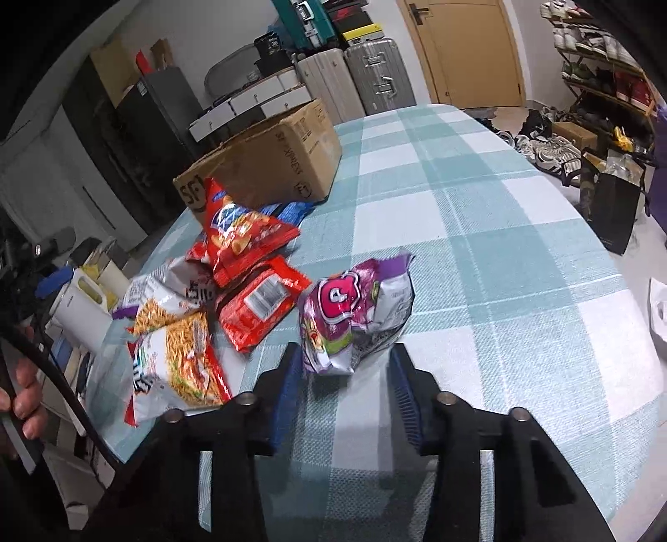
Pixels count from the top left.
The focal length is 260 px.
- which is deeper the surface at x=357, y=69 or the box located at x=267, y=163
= surface at x=357, y=69
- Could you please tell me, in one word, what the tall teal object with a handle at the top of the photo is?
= Suitcase
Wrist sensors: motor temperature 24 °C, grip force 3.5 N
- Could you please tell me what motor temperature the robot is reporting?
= The motor temperature is 24 °C.
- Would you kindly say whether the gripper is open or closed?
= The gripper is open.
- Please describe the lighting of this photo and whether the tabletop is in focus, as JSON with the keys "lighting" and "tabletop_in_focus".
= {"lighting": "bright indoor", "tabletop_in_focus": true}
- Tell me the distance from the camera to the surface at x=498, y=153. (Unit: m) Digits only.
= 0.256
